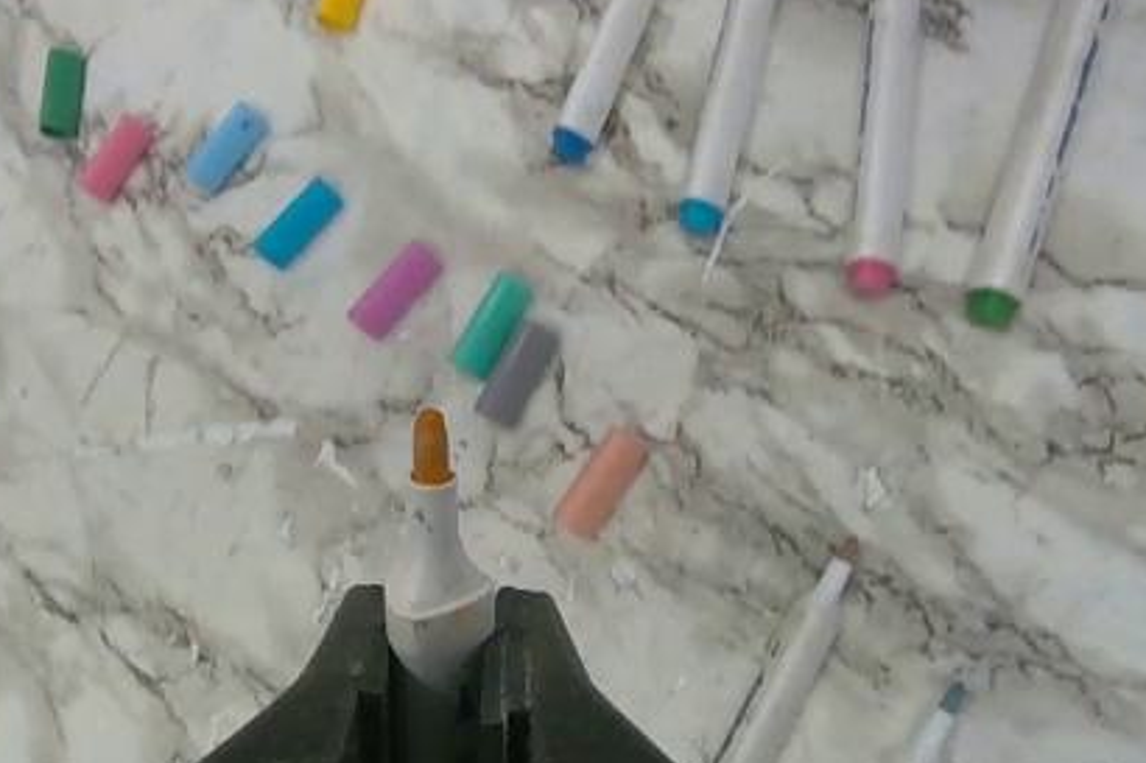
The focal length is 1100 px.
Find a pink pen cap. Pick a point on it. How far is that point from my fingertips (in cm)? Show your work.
Where the fingertips would meet: at (455, 607), depth ≈ 14.9 cm
Pink pen cap: at (378, 311), depth ≈ 33.1 cm
Forward = object depth - fingertip depth = 33.1 - 14.9 = 18.2 cm
Right of the fingertips ≈ -3.1 cm
Down from the fingertips ≈ -6.6 cm
Distance = sqrt(forward^2 + right^2 + down^2) = sqrt(18.2^2 + (-3.1)^2 + (-6.6)^2) = 19.6 cm
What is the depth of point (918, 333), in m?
0.278
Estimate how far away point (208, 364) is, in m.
0.362
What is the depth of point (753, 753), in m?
0.272
